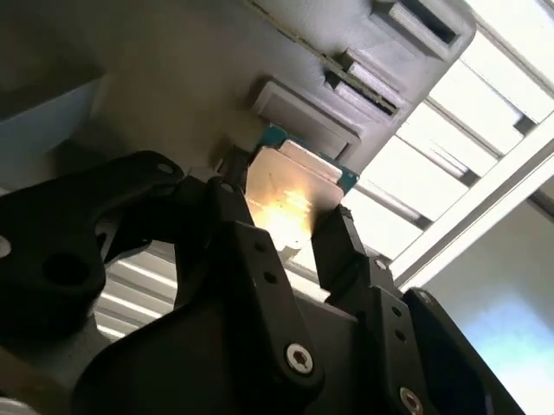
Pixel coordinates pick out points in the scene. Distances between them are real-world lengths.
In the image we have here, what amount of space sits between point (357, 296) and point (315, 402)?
49 millimetres

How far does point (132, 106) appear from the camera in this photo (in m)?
0.178

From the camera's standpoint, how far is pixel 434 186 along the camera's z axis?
0.215 m

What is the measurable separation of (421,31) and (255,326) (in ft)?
0.451

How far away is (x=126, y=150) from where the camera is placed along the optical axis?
7.51 inches

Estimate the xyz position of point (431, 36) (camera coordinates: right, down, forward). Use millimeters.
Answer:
(64, -71, 141)

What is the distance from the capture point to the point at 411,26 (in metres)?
0.139

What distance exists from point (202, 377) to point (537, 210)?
56.84 inches

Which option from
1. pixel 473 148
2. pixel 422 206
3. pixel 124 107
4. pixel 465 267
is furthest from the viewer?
pixel 465 267

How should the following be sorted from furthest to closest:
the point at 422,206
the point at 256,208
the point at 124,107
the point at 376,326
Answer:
the point at 422,206
the point at 124,107
the point at 256,208
the point at 376,326

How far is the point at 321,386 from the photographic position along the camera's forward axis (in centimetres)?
6.0

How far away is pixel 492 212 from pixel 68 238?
0.240 meters

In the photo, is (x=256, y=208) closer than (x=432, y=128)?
Yes

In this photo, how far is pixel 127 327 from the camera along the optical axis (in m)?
0.280

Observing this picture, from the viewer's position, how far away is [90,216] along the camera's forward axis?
75 millimetres

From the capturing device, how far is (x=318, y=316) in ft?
0.281

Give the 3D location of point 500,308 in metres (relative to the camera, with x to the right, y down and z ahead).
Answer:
(0.965, 0.437, 1.458)

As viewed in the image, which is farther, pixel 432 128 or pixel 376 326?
pixel 432 128

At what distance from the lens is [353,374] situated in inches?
2.93

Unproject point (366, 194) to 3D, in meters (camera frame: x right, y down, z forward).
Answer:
(0.057, -0.008, 0.217)

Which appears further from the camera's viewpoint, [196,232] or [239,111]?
[239,111]

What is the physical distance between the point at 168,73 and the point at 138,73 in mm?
15

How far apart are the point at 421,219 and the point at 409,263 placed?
38mm
